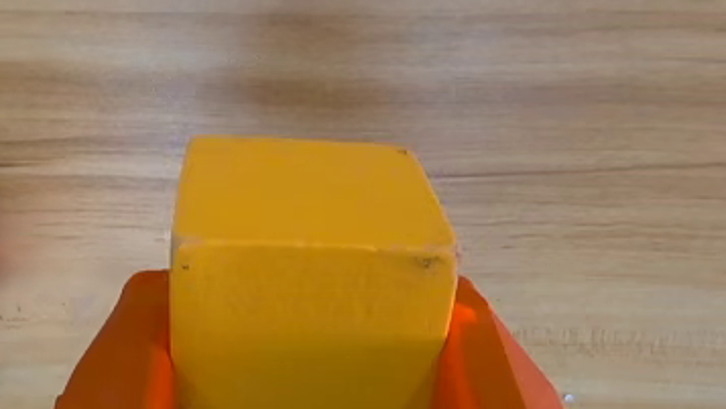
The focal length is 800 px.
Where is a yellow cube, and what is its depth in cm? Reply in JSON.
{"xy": [312, 251], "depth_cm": 11.0}
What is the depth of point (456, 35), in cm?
20.9
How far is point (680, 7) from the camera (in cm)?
20.3
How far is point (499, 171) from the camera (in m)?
0.223
